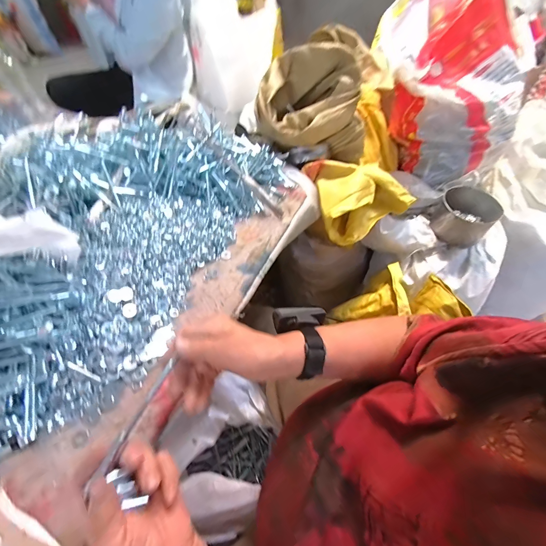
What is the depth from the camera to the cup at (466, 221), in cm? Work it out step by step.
Edge pixels: (487, 192), (440, 241)
True size across the view ≈ 17.9 cm
Size in pixels = sqrt((487 - 440)^2 + (241 - 192)^2) = 68 px
Focal length ≈ 270 px
Depth = focal length * true size / size in pixels = 270 * 17.9 / 68 = 71.1 cm
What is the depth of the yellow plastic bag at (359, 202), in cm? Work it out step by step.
Edge pixels: (318, 198), (416, 199)
True size across the view ≈ 23.3 cm
Size in pixels = sqrt((416 - 318)^2 + (199 - 198)^2) = 98 px
Depth = focal length * true size / size in pixels = 270 * 23.3 / 98 = 64.2 cm
